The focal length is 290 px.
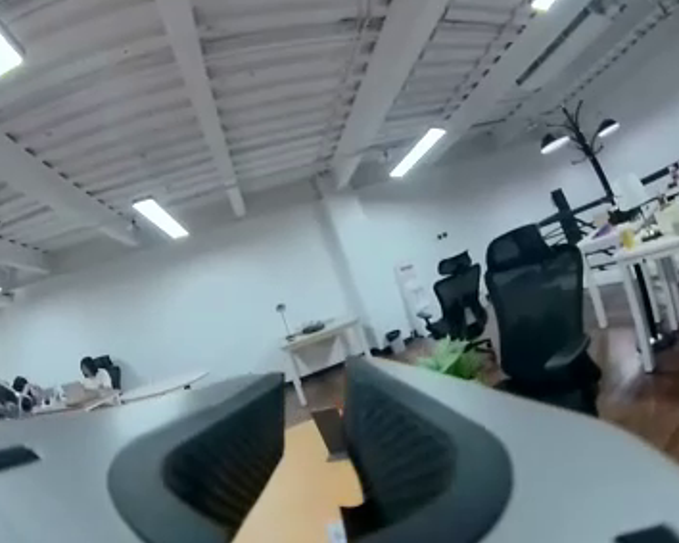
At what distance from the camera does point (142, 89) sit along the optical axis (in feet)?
5.25

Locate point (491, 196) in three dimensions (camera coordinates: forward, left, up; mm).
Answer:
(5309, -3059, 1392)

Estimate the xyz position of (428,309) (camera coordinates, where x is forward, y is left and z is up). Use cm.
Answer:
(446.7, -137.5, -61.0)

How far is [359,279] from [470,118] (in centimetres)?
309.1

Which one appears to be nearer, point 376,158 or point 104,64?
point 104,64

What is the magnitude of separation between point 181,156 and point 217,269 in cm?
191.6

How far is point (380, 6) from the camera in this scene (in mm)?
1675

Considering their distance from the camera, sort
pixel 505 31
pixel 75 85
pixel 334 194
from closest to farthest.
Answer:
pixel 75 85, pixel 505 31, pixel 334 194

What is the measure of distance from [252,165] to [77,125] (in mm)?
2135

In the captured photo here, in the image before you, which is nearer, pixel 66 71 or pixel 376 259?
pixel 66 71

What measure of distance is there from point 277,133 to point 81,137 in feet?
6.59

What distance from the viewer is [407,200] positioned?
16.639 feet

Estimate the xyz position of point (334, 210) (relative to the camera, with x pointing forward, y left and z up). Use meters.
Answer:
(4.464, 0.070, 0.960)

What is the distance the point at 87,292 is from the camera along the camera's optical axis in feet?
11.78

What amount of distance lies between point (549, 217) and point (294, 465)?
4.76 m

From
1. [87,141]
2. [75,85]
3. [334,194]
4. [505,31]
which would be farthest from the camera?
[334,194]

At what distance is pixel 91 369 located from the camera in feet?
10.02

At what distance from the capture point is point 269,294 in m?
4.29

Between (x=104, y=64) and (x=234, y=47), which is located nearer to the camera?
(x=104, y=64)

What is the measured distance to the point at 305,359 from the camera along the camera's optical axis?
4.31 metres

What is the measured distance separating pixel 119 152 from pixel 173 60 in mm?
1230

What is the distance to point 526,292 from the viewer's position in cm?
123.4

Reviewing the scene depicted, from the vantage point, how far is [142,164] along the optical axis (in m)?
2.49
